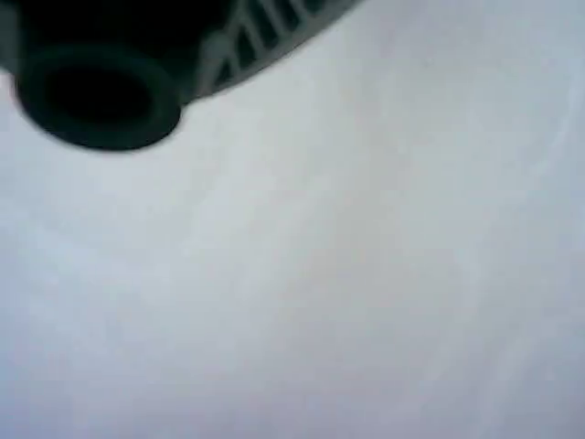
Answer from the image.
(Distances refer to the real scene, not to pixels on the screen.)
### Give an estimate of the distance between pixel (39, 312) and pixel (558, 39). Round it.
33 cm.

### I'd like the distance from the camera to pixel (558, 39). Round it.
22 cm.

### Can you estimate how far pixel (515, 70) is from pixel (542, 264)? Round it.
11 cm.

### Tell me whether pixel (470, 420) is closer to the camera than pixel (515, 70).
No.

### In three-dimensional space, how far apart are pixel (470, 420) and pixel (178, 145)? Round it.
25 cm.

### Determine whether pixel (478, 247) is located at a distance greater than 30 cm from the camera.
No.

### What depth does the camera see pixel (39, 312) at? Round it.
25 cm.

